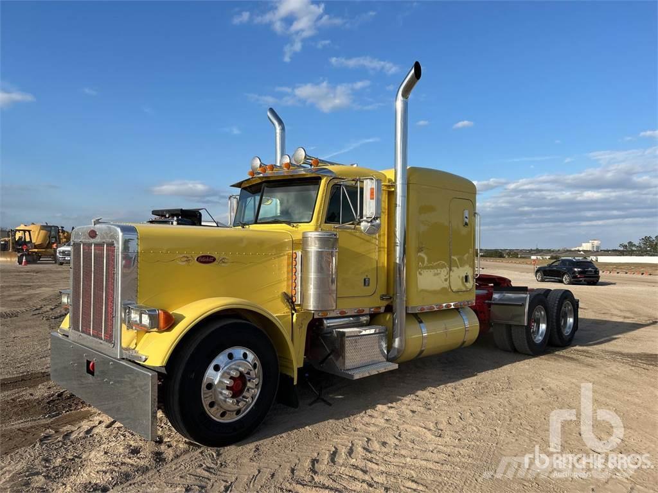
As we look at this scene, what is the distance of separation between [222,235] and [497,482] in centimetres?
316

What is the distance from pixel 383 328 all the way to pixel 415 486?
2.30 metres

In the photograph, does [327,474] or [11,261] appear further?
[11,261]

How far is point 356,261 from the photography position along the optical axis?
544cm

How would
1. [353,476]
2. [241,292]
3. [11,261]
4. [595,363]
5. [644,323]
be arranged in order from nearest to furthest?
1. [353,476]
2. [241,292]
3. [595,363]
4. [644,323]
5. [11,261]

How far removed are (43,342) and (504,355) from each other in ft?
26.0

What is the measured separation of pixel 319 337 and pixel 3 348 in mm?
5564

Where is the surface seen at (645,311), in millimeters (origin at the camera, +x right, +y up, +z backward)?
(9399, -1918, -13812)

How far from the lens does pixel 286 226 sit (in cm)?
525

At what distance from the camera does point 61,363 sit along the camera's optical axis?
4.59 m

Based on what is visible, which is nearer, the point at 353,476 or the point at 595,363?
the point at 353,476

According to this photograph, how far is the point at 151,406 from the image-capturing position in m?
3.57

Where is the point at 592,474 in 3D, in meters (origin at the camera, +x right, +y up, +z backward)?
(2.11, -1.82, -3.71)

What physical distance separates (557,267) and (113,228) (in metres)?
25.8

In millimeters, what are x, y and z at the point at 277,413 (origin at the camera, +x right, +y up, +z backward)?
(-547, -1763, -4918)

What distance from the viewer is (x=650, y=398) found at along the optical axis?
18.4ft

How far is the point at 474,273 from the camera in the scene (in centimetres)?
720

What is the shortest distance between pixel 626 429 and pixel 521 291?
4.16m

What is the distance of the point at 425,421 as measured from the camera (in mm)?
4770

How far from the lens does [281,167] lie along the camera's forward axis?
5527 mm

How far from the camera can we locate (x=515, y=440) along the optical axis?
4336 millimetres

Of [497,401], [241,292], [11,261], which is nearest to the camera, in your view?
[241,292]

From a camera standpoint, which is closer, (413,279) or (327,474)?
(327,474)
